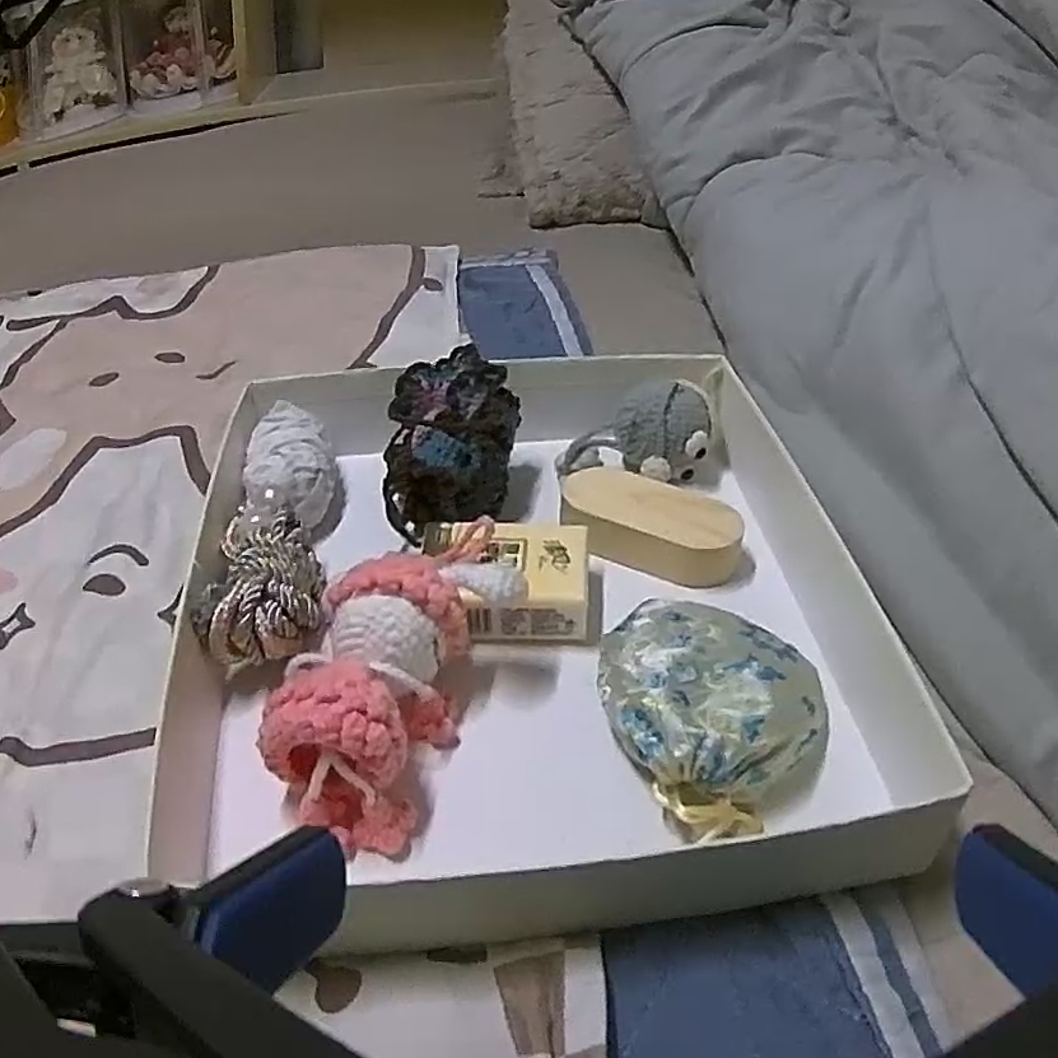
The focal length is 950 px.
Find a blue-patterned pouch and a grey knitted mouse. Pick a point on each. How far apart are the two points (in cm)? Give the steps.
Blue-patterned pouch: pixel (714, 721), depth ≈ 33.1 cm
Grey knitted mouse: pixel (663, 430), depth ≈ 48.4 cm
Gap in the image plane ≈ 13.1 cm
Depth gap = 48.4 − 33.1 = 15.3 cm
Total distance = √(gap in the image plane² + depth gap²) = √(13.1² + 15.3²) = 20.1 cm
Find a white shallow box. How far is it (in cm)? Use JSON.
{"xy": [907, 736], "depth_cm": 34.5}
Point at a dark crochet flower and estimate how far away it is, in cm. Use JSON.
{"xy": [446, 441], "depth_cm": 43.1}
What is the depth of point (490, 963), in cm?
28.6
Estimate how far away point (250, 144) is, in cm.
97.2
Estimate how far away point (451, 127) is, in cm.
101.1
